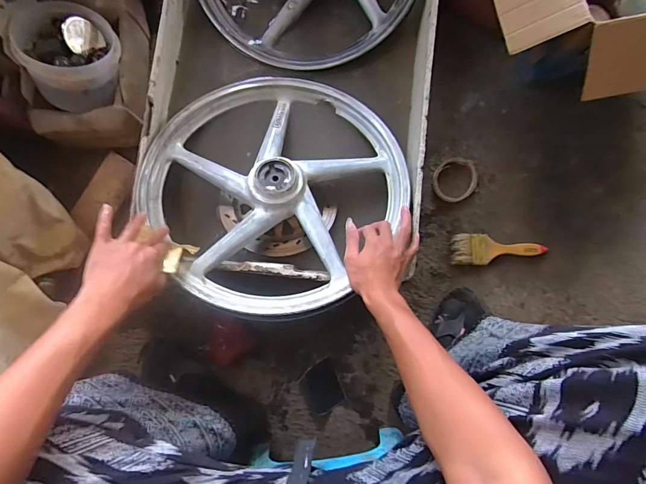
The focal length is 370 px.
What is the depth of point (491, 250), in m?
0.690
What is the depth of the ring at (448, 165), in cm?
71.2
